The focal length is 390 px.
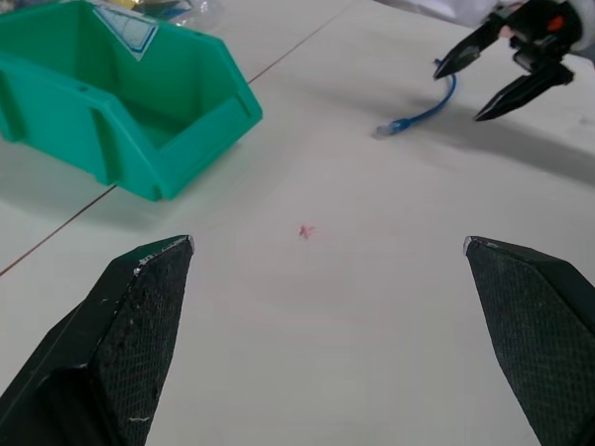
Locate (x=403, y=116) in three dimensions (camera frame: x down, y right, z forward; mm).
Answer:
(-105, 104, 385)

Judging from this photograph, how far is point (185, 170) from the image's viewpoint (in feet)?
0.807

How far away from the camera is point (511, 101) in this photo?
0.341 m

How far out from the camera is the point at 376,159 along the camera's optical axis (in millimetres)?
326

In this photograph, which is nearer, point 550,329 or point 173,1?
point 550,329

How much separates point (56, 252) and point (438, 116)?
35.4 cm

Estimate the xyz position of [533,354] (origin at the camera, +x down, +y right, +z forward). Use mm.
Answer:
(25, 45, 76)

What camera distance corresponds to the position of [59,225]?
233mm

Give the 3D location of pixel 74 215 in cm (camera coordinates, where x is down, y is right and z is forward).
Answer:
(-0.5, -13.8, 23.9)

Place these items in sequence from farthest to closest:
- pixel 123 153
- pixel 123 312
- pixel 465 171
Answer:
pixel 465 171
pixel 123 153
pixel 123 312

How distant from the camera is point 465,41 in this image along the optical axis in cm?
36.8

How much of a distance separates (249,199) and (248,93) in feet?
0.275

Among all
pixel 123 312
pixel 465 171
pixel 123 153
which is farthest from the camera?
pixel 465 171

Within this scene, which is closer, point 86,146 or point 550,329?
point 550,329

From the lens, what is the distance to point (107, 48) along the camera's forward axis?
322mm

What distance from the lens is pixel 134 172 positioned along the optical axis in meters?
0.241

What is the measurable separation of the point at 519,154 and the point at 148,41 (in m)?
0.337

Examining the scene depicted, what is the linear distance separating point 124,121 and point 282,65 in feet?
0.877

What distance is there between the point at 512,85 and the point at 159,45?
0.981 ft

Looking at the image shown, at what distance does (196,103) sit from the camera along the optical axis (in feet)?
1.020

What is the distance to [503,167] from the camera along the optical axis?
0.343 metres

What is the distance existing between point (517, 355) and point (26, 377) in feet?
0.288

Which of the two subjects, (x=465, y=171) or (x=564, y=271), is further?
(x=465, y=171)
